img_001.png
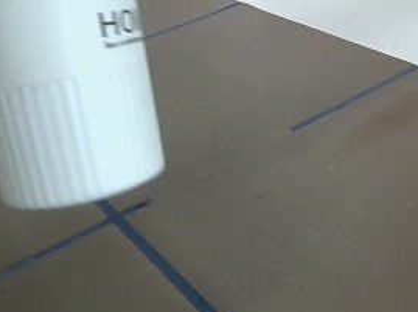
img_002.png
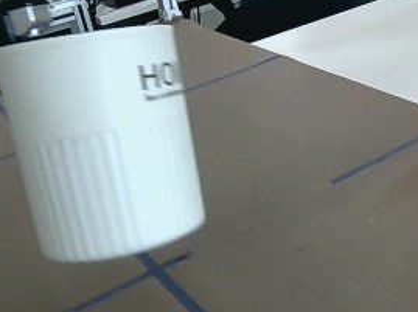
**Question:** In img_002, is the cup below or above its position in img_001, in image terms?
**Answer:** below

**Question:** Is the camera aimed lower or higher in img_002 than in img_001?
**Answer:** higher

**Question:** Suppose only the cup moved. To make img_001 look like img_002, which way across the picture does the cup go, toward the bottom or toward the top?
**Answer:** toward the bottom

